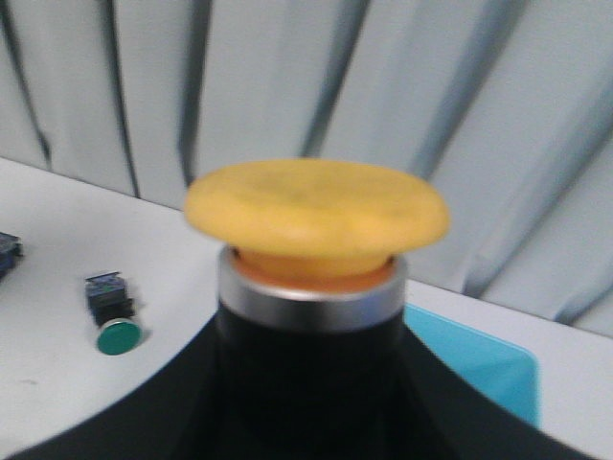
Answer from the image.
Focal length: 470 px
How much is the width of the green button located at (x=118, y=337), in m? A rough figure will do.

Around 0.04 m, I'd say.

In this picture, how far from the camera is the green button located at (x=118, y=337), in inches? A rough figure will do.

Roughly 17 in from the viewpoint.

